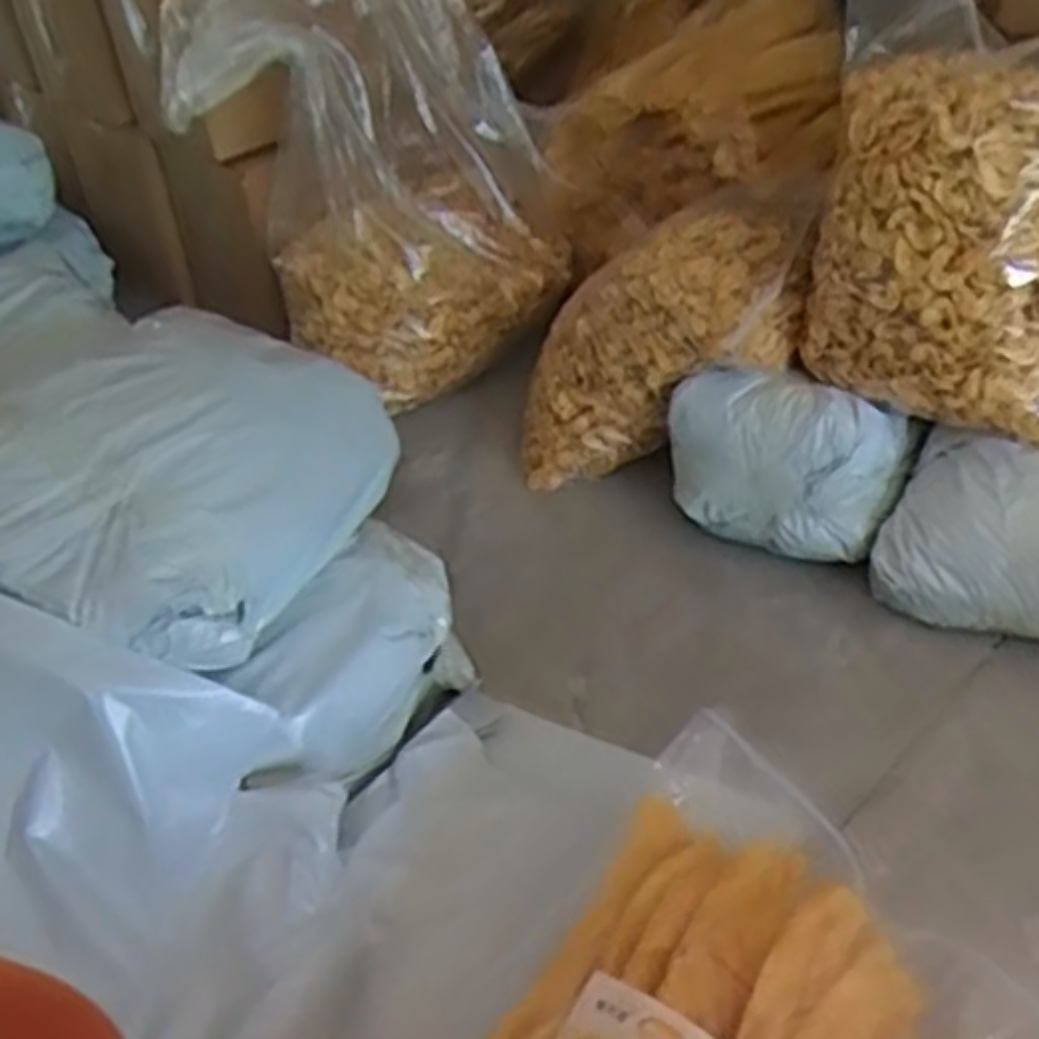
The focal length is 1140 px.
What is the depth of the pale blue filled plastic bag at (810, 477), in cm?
112.9
